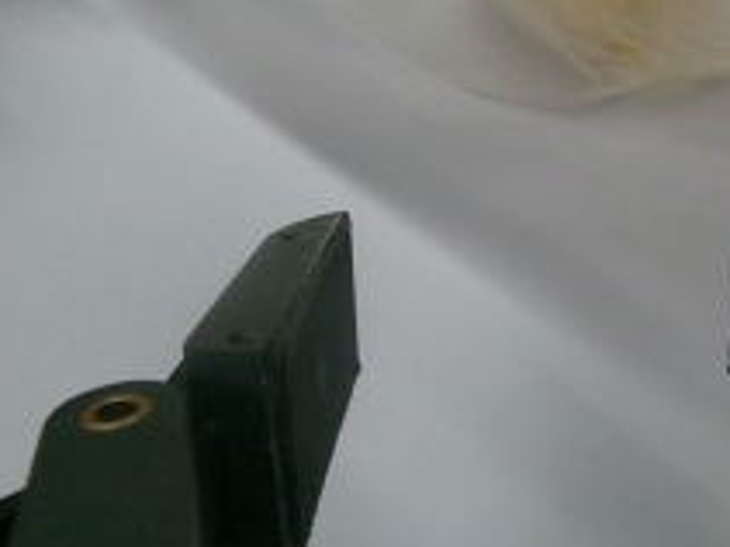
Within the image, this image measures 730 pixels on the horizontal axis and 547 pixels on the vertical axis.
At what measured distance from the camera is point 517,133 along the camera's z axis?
198 millimetres

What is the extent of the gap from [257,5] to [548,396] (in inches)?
6.81

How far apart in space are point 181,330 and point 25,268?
0.190 ft

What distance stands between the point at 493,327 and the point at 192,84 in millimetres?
134

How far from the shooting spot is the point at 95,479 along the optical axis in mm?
65

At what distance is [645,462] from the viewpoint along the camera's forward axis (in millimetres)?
143

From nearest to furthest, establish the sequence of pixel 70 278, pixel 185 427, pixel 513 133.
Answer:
pixel 185 427 → pixel 513 133 → pixel 70 278

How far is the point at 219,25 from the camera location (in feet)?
0.856

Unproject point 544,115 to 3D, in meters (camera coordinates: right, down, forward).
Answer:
(0.049, -0.043, 0.198)

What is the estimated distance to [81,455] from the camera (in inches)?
2.69

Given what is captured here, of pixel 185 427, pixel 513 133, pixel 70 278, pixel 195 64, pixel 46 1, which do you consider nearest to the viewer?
pixel 185 427

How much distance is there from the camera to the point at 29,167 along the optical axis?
9.86 inches

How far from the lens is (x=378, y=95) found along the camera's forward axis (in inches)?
8.69

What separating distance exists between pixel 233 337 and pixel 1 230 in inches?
7.38

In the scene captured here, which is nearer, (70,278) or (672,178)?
(672,178)

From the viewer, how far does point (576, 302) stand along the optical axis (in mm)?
166

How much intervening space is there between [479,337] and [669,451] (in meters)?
0.048

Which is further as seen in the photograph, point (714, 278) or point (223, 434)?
point (714, 278)

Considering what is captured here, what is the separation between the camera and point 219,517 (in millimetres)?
78

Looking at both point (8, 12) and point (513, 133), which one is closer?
point (513, 133)

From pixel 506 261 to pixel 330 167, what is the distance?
0.061 meters

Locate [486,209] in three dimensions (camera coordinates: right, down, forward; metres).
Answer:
(0.031, -0.016, 0.188)

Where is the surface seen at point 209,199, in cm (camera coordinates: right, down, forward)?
(-4.2, -2.1, 22.0)
